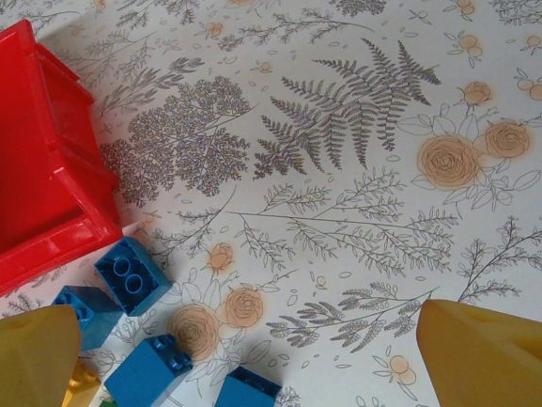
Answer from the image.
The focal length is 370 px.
From the camera's view, if the gripper moved a little rightward, would the space between it and the blue brick @ 127,268 get smaller or larger? Answer: larger
In a 1x2 grid whose cells are indexed by increasing x, which cell contains the blue brick @ 127,268, column 1 or column 0? Answer: column 0
Is the red tray @ 27,185 neither left of the centre nor in the exact middle of the photo? Answer: no
